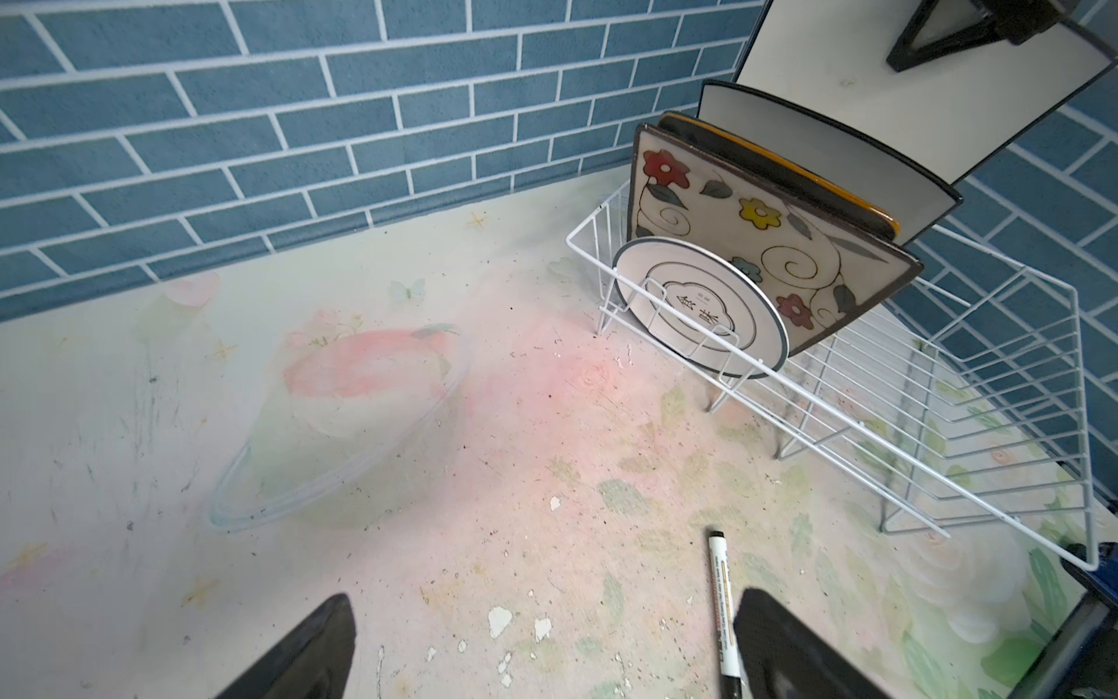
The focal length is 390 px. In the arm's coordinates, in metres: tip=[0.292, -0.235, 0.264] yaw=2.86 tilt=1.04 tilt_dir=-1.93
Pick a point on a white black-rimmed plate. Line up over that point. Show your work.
White black-rimmed plate: at (804, 139)
Where the gripper would land: (498, 638)
Offset right in the image ≈ 0.221 m
Offset up in the image ≈ 0.313 m
Image right, in the arm's axes = (cos(yaw), sin(yaw)) = (cos(2.86), sin(2.86)) = (-0.961, 0.278)
Image up, in the arm's axes = (-sin(yaw), cos(yaw)) = (-0.278, -0.961)
Move = offset right × image right + offset up × image up = 0.221 × (-0.961, 0.278) + 0.313 × (-0.278, -0.961) = (-0.299, -0.239) m
Target = tip + move = (0.292, -0.235) + (-0.299, -0.239) = (-0.007, -0.474) m
Distance to move = √((-0.299)² + (-0.239)²) = 0.383 m
Already lined up (within 0.02 m)? 0.383 ≥ 0.02, so no
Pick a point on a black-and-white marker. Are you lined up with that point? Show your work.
Black-and-white marker: at (722, 604)
Where the gripper would land: (498, 638)
Offset right in the image ≈ 0.186 m
Offset up in the image ≈ 0.020 m
Image right, in the arm's axes = (cos(yaw), sin(yaw)) = (cos(2.86), sin(2.86)) = (-0.961, 0.278)
Image up, in the arm's axes = (-sin(yaw), cos(yaw)) = (-0.278, -0.961)
Move = offset right × image right + offset up × image up = 0.186 × (-0.961, 0.278) + 0.020 × (-0.278, -0.961) = (-0.184, 0.032) m
Target = tip + move = (0.292, -0.235) + (-0.184, 0.032) = (0.108, -0.203) m
Distance to move = √((-0.184)² + 0.032²) = 0.187 m
Lined up (within 0.02 m)? 0.187 ≥ 0.02, so no
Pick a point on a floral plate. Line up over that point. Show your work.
Floral plate: at (756, 242)
Where the gripper would land: (498, 638)
Offset right in the image ≈ 0.194 m
Offset up in the image ≈ 0.257 m
Image right, in the arm's axes = (cos(yaw), sin(yaw)) = (cos(2.86), sin(2.86)) = (-0.961, 0.278)
Image up, in the arm's axes = (-sin(yaw), cos(yaw)) = (-0.278, -0.961)
Move = offset right × image right + offset up × image up = 0.194 × (-0.961, 0.278) + 0.257 × (-0.278, -0.961) = (-0.258, -0.193) m
Target = tip + move = (0.292, -0.235) + (-0.258, -0.193) = (0.034, -0.428) m
Distance to move = √((-0.258)² + (-0.193)²) = 0.322 m
Already lined up (within 0.02 m)? 0.322 ≥ 0.02, so no
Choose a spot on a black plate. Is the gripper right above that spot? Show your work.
Black plate: at (786, 176)
Where the gripper would land: (498, 638)
Offset right in the image ≈ 0.186 m
Offset up in the image ≈ 0.260 m
Image right, in the arm's axes = (cos(yaw), sin(yaw)) = (cos(2.86), sin(2.86)) = (-0.961, 0.278)
Image up, in the arm's axes = (-sin(yaw), cos(yaw)) = (-0.278, -0.961)
Move = offset right × image right + offset up × image up = 0.186 × (-0.961, 0.278) + 0.260 × (-0.278, -0.961) = (-0.251, -0.198) m
Target = tip + move = (0.292, -0.235) + (-0.251, -0.198) = (0.041, -0.433) m
Distance to move = √((-0.251)² + (-0.198)²) = 0.320 m
Lined up (within 0.02 m)? 0.320 ≥ 0.02, so no
